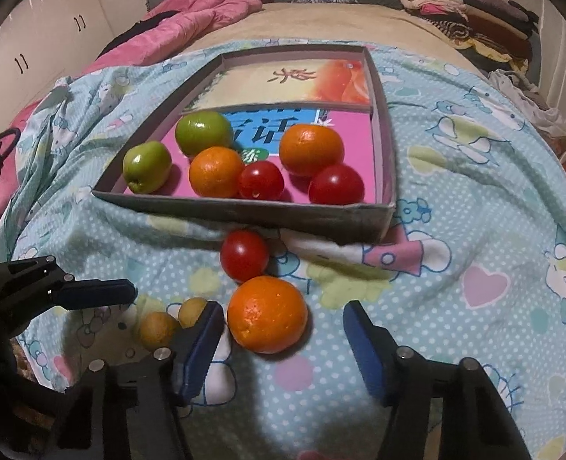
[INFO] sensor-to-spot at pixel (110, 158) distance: 24 cm
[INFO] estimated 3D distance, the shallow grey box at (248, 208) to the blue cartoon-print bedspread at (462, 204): 15 cm
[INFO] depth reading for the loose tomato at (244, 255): 12 cm
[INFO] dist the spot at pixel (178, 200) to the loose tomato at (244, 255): 5 cm
